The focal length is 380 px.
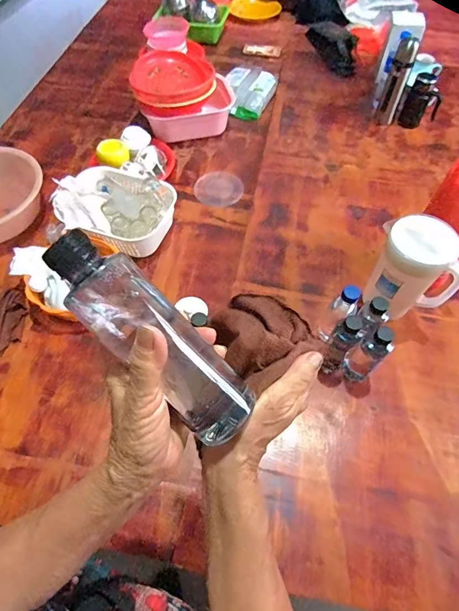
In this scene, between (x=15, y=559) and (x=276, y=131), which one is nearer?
(x=15, y=559)

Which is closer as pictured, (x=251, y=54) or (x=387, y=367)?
(x=387, y=367)

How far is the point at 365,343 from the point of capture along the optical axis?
72.4cm

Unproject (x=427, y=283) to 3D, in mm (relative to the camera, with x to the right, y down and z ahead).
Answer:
(401, -44, 764)

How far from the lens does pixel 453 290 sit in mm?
734

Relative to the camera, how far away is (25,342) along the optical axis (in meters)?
0.86

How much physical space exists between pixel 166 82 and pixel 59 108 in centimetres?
43.2

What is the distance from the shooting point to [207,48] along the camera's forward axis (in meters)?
1.64

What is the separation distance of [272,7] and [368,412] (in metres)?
1.86

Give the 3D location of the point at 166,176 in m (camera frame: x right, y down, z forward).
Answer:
(-0.191, -0.392, 1.147)

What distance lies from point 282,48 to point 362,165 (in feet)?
2.60

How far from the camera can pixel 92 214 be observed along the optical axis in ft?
3.10

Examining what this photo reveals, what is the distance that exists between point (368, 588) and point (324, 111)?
1.34 m

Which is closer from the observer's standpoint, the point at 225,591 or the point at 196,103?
the point at 225,591

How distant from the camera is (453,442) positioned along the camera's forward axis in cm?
72.1

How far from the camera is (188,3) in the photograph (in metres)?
1.52

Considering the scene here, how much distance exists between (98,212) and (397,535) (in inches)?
36.46

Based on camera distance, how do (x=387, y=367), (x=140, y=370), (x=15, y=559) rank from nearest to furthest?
(x=140, y=370) → (x=15, y=559) → (x=387, y=367)

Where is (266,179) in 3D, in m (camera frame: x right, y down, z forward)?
(0.110, -0.379, 1.133)

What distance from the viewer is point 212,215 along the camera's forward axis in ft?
3.55

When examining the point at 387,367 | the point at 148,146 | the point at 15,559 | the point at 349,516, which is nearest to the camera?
the point at 15,559

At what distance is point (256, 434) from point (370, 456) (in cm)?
52.8

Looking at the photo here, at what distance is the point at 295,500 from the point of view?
67.8 centimetres
